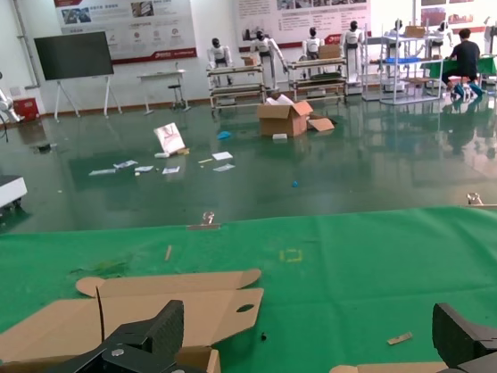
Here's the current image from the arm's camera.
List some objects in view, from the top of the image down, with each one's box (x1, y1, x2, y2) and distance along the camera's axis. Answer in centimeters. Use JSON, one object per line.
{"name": "humanoid robot", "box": [341, 21, 364, 83], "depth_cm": 676.8}
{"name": "humanoid robot", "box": [428, 21, 453, 57], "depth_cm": 641.6}
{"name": "humanoid robot", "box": [302, 28, 325, 77], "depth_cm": 686.6}
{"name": "humanoid robot", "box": [250, 31, 288, 90], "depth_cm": 680.1}
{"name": "humanoid robot", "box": [208, 38, 233, 87], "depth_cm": 685.8}
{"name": "red box", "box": [13, 98, 39, 121], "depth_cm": 650.4}
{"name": "open cardboard box", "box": [0, 269, 263, 373], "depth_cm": 48.4}

